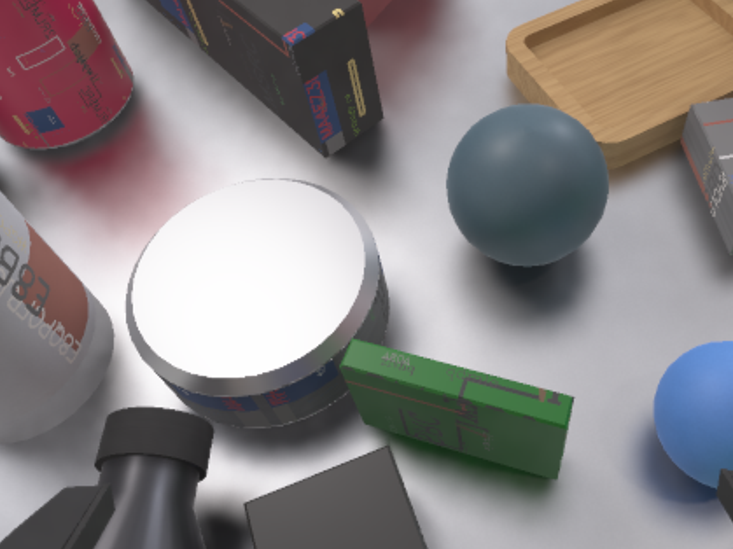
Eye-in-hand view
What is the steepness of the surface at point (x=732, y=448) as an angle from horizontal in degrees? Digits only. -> 49
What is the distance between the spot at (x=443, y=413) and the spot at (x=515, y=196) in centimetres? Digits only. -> 7.1
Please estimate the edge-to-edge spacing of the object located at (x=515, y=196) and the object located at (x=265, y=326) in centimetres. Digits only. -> 2.9
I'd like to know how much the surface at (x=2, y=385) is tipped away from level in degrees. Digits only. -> 90
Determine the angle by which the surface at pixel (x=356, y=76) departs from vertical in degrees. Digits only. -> 0
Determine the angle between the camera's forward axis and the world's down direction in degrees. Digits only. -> 34
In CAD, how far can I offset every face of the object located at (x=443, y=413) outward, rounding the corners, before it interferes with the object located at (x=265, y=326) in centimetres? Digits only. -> 0.7
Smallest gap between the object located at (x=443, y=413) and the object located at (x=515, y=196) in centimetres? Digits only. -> 5.2
